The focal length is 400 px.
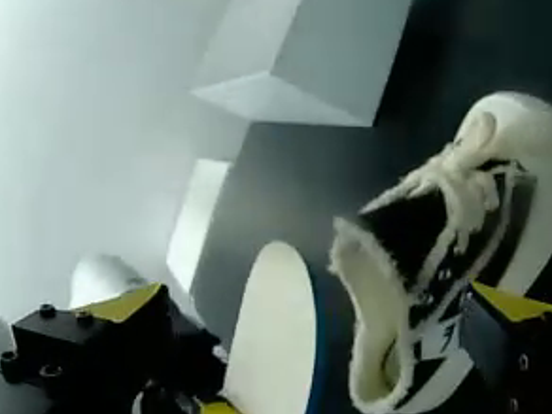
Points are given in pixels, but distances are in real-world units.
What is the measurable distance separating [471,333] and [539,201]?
161 millimetres

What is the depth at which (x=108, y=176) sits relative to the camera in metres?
1.481

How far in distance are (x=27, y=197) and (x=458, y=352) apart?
157.6 centimetres

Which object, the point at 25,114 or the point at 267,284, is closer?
the point at 267,284

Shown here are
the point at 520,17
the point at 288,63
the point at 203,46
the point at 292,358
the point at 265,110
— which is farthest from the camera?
the point at 203,46

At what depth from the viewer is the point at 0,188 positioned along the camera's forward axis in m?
1.309

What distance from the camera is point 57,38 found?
1.291m

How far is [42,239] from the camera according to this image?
141.1cm

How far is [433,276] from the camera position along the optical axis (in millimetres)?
211

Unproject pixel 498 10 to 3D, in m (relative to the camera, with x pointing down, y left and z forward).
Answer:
(-0.186, -0.213, 0.308)

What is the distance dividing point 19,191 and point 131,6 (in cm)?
85.4

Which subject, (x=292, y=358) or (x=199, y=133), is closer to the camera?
(x=292, y=358)

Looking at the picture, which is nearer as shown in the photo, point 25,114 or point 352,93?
point 352,93

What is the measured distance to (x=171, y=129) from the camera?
1548mm

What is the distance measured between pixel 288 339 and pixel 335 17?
335 millimetres

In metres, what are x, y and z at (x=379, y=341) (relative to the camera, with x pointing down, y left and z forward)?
(0.102, -0.074, 0.280)

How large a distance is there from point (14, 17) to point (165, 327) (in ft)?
5.420

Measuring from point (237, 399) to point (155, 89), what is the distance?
1.446 m

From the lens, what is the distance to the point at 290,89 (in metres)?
0.416

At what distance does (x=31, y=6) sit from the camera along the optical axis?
1.214 meters

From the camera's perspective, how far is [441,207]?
0.223 metres

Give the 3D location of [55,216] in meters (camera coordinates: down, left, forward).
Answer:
(0.063, 0.875, 1.421)

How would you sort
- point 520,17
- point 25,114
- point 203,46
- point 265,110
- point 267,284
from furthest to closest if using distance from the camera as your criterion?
point 203,46, point 25,114, point 265,110, point 520,17, point 267,284
